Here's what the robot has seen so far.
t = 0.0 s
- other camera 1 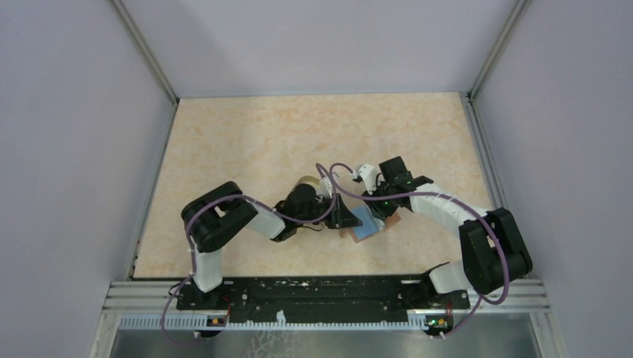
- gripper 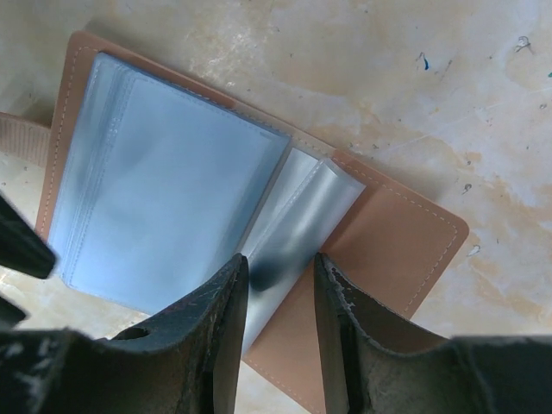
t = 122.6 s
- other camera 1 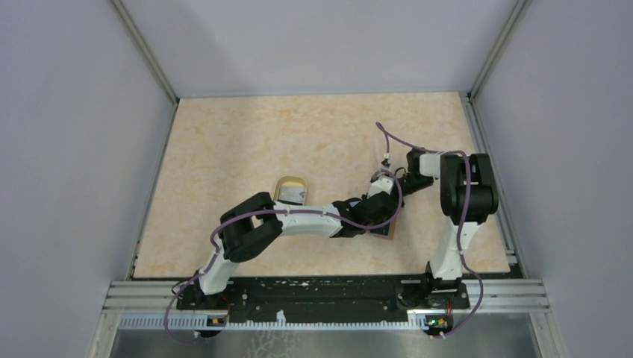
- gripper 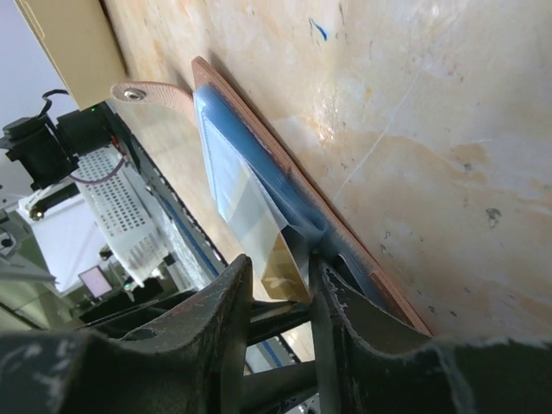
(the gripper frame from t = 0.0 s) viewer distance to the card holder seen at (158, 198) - 5.8 inches.
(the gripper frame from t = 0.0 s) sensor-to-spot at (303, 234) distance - 5.6 inches.
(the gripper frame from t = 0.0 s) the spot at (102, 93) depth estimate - 5.4 inches.
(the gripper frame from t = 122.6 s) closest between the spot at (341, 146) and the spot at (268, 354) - The spot at (341, 146).
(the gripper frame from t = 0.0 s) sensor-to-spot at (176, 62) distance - 5.6 inches.
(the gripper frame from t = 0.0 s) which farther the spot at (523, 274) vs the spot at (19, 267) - The spot at (523, 274).
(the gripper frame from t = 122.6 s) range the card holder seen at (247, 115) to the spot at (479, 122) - 3.3 inches.
